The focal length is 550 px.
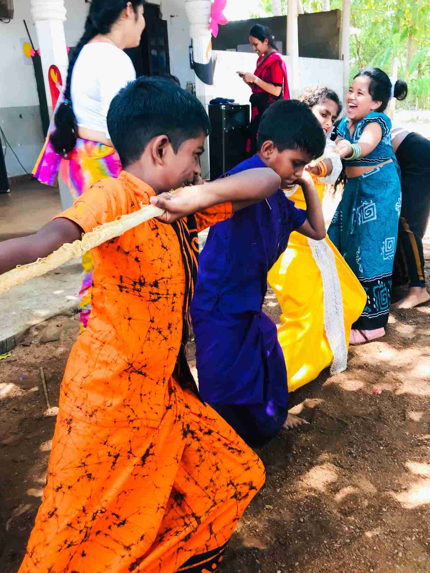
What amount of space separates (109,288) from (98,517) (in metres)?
0.57

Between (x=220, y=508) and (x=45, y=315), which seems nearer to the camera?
(x=220, y=508)

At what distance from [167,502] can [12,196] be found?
7092 millimetres

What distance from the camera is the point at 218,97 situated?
825 centimetres

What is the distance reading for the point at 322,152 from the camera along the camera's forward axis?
2125mm

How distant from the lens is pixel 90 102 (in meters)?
2.81

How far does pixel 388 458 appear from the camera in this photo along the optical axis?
240 cm

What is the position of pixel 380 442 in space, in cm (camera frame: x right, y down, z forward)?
(76, 72, 251)

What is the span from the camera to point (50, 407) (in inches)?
112

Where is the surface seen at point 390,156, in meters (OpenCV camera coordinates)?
(1.08, -0.80, 3.44)

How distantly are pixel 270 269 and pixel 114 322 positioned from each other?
1.64 metres

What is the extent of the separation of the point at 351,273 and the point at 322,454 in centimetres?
122

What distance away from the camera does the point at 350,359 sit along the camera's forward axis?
331 centimetres

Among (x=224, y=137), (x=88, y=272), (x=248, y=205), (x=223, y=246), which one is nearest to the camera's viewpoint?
(x=248, y=205)

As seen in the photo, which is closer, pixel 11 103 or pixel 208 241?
pixel 208 241

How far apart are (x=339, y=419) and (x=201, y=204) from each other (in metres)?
1.76

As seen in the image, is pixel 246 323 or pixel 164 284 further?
pixel 246 323

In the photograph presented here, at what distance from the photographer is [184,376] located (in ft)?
5.19

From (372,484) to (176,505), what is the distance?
1.07 meters

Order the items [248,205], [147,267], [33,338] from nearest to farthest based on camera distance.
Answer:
[147,267] → [248,205] → [33,338]

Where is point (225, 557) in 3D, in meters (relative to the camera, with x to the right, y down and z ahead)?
(0.04, 0.95, 1.89)

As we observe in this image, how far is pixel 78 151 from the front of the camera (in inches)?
115

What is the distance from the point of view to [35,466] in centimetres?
238
